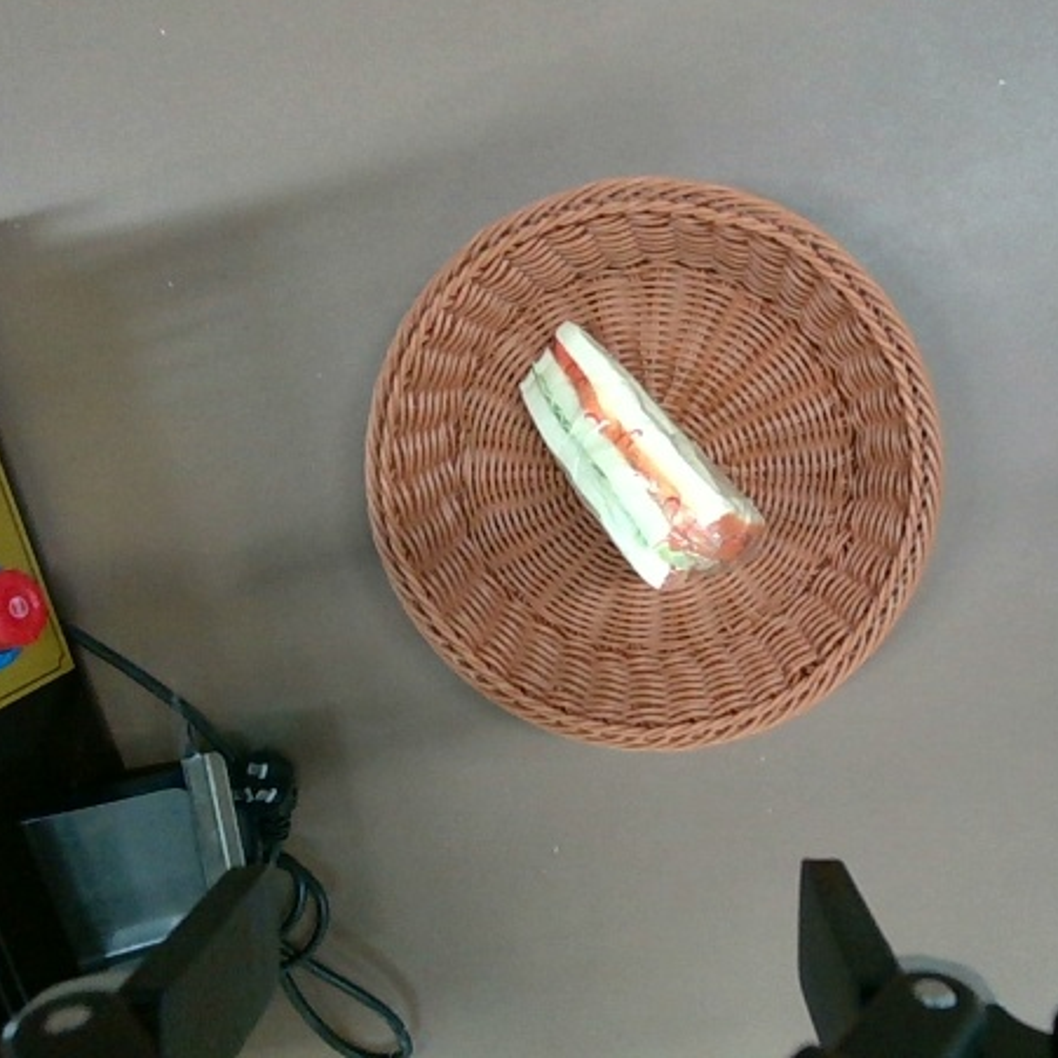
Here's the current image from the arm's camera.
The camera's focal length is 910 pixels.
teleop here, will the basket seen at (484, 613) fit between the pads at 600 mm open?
Yes
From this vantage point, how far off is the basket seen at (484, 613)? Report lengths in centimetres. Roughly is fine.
Somewhere near 50 cm.
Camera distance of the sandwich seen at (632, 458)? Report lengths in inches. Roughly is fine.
Around 17 in.
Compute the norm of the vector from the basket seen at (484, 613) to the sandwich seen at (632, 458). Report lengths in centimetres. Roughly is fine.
About 13 cm.
